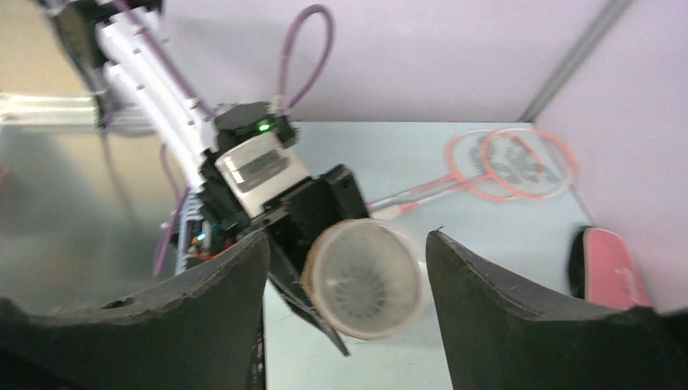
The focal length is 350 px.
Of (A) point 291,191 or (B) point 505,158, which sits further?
(B) point 505,158

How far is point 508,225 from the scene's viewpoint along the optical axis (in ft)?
2.361

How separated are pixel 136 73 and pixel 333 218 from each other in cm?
28.3

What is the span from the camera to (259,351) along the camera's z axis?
1.700ft

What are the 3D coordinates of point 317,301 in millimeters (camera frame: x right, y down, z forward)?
(-17, 60, 199)

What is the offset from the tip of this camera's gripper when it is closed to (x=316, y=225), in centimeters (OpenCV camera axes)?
(-2.6, 0.8, 14.8)

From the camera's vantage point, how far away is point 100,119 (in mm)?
693

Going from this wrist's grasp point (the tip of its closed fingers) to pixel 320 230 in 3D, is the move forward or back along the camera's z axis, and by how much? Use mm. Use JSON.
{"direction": "forward", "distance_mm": 152}

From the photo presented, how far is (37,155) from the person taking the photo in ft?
2.095

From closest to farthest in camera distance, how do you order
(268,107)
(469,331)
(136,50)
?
(469,331) → (268,107) → (136,50)

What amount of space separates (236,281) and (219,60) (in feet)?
2.253

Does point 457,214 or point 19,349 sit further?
point 457,214

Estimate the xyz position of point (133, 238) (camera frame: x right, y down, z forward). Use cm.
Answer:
(-35.8, 7.2, 58.1)

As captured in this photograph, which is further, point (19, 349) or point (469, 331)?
point (469, 331)

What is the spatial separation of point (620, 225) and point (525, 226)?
0.201 meters

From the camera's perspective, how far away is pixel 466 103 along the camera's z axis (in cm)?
88.7

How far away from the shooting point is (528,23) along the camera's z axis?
0.718 m

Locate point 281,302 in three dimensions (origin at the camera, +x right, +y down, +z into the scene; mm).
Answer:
(-107, 173, 564)

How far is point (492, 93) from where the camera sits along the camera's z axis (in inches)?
34.29

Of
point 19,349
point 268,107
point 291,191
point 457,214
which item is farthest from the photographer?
point 457,214

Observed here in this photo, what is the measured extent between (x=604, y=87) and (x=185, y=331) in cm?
93.2

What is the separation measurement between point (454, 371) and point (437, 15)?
0.710 m

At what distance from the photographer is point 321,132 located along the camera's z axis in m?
0.784

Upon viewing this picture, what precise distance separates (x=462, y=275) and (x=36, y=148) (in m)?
0.830

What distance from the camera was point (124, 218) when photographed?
1.962 ft

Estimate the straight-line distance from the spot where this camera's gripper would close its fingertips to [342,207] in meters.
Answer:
0.139

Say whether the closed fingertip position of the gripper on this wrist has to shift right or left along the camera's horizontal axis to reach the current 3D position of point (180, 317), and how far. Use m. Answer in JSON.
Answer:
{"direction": "left", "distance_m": 0.034}
